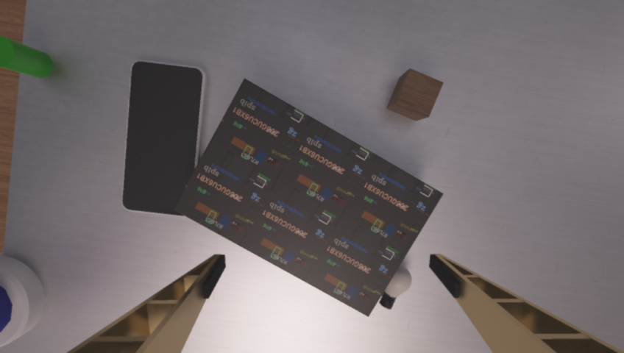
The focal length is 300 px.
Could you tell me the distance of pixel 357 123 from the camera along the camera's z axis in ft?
0.979

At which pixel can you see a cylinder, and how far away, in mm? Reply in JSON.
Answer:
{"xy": [24, 59], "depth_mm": 264}

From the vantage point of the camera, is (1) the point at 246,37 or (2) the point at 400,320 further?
(2) the point at 400,320

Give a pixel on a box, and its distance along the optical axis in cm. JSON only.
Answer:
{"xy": [307, 198], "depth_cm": 24.8}

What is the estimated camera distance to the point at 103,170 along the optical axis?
0.300 m

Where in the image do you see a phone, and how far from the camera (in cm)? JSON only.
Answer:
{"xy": [162, 134], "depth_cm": 29.0}

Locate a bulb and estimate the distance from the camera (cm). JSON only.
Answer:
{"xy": [396, 287], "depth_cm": 28.5}

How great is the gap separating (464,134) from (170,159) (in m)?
0.296

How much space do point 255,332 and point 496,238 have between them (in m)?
0.272

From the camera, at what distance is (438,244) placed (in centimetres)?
30.9

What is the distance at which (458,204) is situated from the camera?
30.6cm

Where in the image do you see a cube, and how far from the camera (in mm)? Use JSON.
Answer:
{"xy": [414, 95], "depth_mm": 264}

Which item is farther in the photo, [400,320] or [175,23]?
[400,320]

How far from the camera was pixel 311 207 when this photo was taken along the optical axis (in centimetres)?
24.9

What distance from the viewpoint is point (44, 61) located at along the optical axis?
28.3 cm

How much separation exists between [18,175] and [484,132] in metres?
0.475

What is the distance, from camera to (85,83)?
0.293 meters

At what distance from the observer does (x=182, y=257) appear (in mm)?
308

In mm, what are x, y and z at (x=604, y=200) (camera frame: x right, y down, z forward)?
(303, 25, 306)

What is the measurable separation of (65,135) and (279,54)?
9.08 inches

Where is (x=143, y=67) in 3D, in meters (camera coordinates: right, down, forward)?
(-0.162, -0.105, 0.285)
